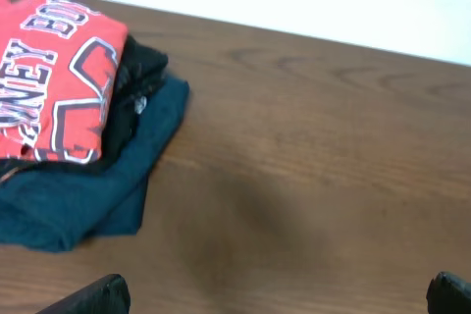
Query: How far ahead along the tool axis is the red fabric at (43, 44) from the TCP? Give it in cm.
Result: 27.2
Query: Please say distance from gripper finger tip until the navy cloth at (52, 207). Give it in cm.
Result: 30.7
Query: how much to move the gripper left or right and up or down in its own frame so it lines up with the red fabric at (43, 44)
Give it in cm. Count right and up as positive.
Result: -23.8, 5.2
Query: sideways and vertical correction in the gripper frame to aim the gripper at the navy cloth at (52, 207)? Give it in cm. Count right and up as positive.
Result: -22.2, -9.0
